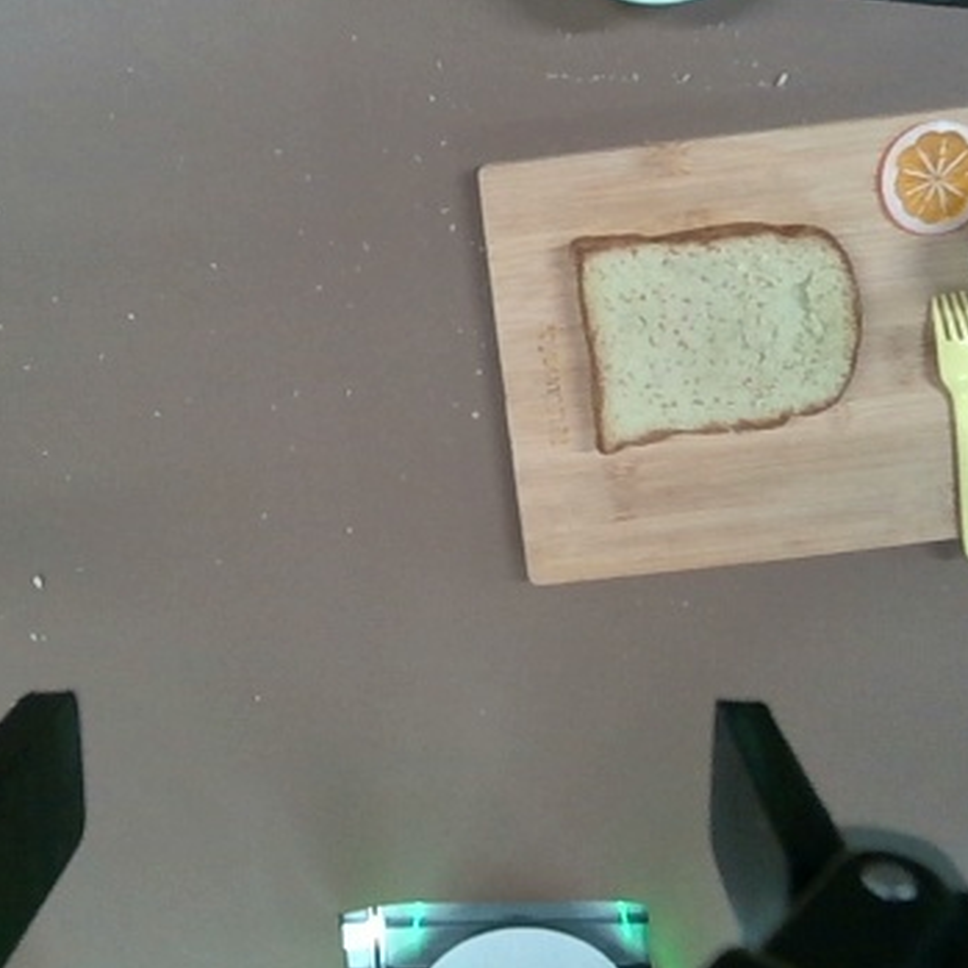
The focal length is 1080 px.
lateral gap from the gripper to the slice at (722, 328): right by 14.1 cm
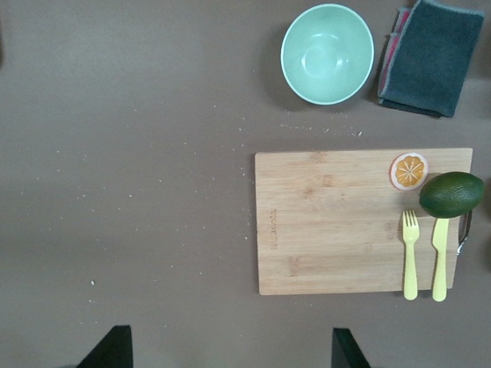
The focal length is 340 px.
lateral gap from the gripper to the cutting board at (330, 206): right by 12.8 cm
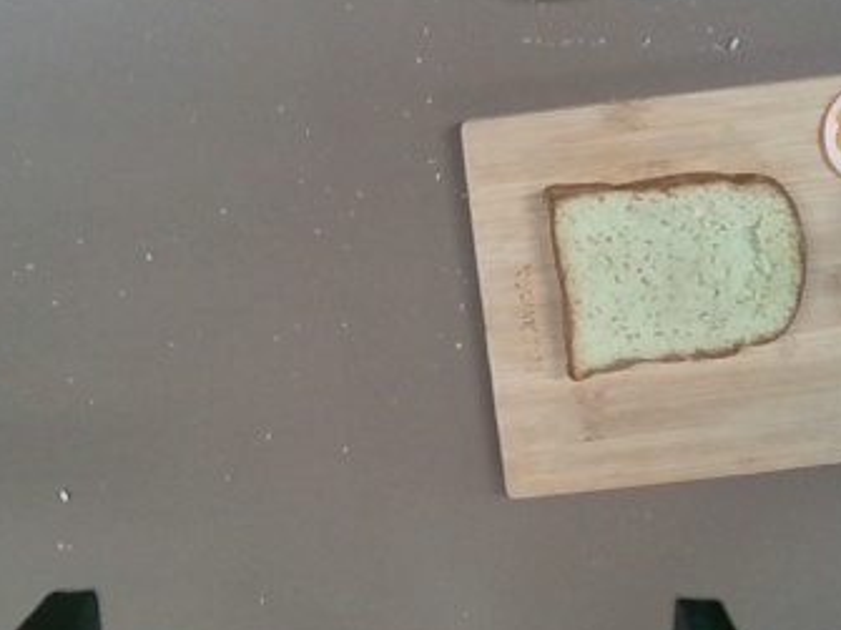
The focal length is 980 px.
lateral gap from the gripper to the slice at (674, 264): right by 13.9 cm
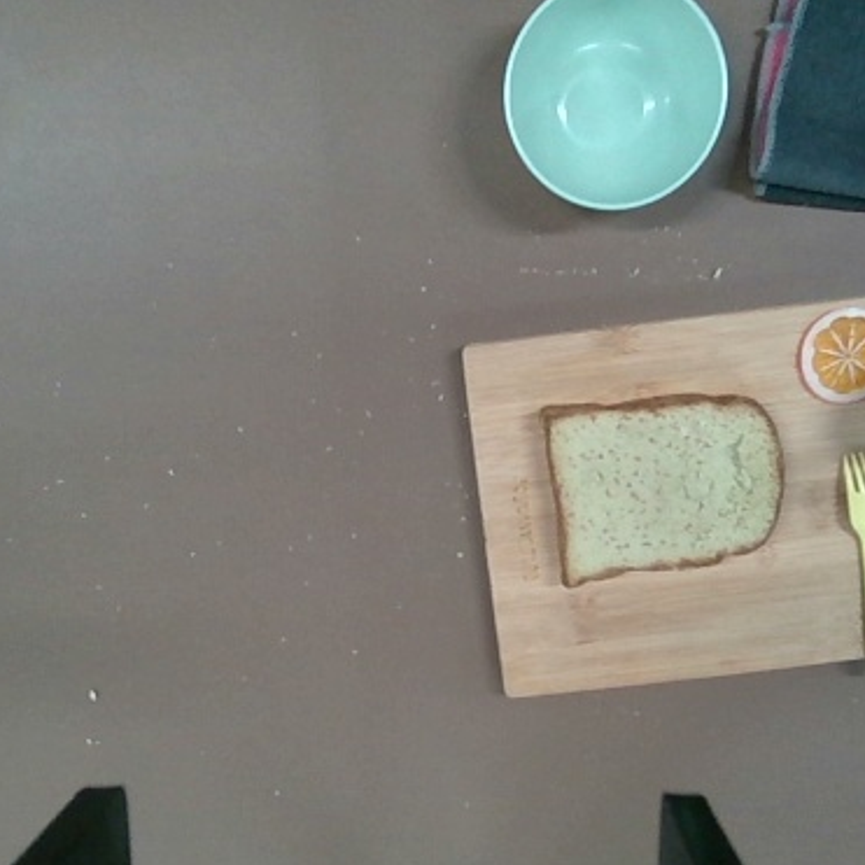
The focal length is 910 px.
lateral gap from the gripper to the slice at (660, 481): right by 13.6 cm
